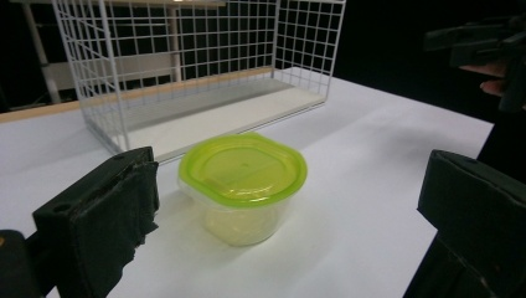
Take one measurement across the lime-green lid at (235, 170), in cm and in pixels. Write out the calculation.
True size ~ 10.3 cm
Opposite edges: (179, 170), (305, 170)
Size in the image = 305 - 179 = 126 px
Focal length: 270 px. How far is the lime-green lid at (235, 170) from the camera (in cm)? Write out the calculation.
Depth = focal length * true size / size in the image = 270 * 10.3 / 126 = 22.1 cm
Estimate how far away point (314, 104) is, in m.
0.528
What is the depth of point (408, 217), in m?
0.276
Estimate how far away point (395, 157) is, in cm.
38.4
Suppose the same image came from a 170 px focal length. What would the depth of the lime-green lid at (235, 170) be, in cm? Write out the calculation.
Depth = focal length * true size / size in the image = 170 * 10.3 / 126 = 13.9 cm
